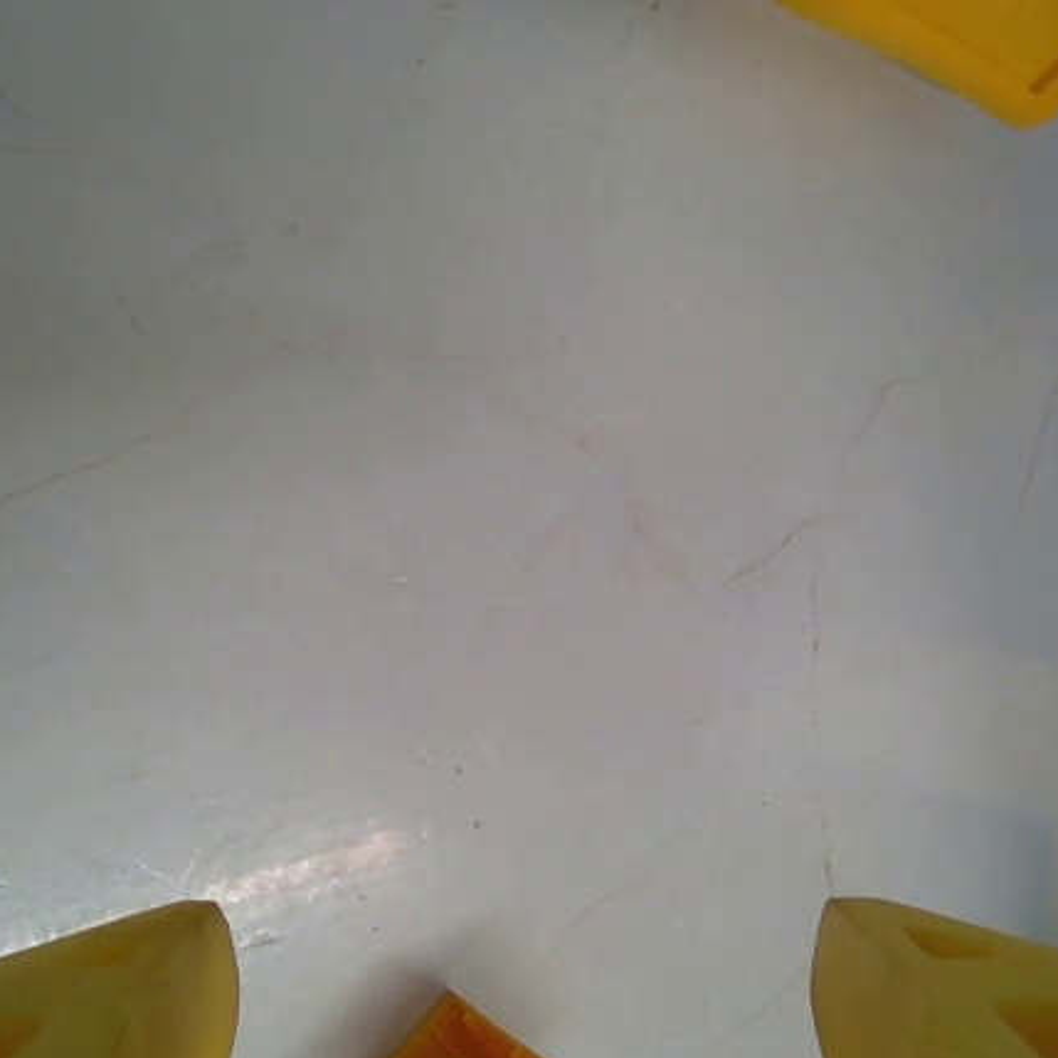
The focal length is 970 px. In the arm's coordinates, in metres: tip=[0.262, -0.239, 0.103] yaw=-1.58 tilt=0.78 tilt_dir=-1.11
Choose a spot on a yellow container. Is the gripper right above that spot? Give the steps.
Yellow container: at (1012, 55)
Where the gripper would land: (176, 759)
Offset right in the picture ≈ 0.198 m
Offset up in the picture ≈ 0.145 m
Picture right, in the arm's axes = (cos(yaw), sin(yaw)) = (cos(-1.58), sin(-1.58)) = (-0.009, -1.000)
Picture up, in the arm's axes = (-sin(yaw), cos(yaw)) = (1.000, -0.009)
Move = offset right * picture right + offset up * picture up = 0.198 * (-0.009, -1.000) + 0.145 * (1.000, -0.009) = (0.143, -0.199) m
Target = tip + move = (0.262, -0.239) + (0.143, -0.199) = (0.405, -0.438) m
Distance to move = sqrt(0.143^2 + (-0.199)^2) = 0.245 m
Lined up (within 0.02 m)? 0.245 >= 0.02, so no
